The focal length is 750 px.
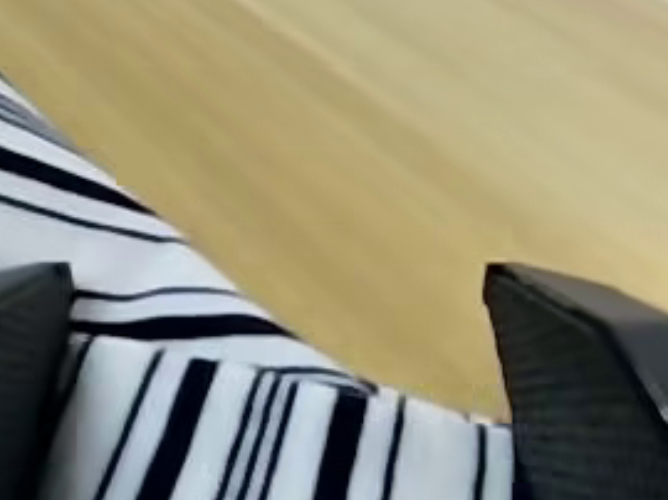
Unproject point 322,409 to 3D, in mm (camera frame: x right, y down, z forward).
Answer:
(-2, 21, 99)

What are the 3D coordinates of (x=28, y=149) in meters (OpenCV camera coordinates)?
(-0.050, -0.017, 0.118)

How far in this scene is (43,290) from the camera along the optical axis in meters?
0.077

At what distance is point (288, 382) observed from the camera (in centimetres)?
10.1

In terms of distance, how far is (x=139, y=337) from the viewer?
0.101m

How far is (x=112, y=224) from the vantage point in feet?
0.377

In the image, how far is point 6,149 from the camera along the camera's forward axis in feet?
0.376

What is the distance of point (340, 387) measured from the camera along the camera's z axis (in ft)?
0.338

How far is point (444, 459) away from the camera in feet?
0.323

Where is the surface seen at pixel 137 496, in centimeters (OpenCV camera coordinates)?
(-2.3, 2.9, 8.6)

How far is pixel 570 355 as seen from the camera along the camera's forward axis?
0.080 m

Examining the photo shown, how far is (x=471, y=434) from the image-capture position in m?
0.102

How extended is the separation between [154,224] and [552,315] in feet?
0.210
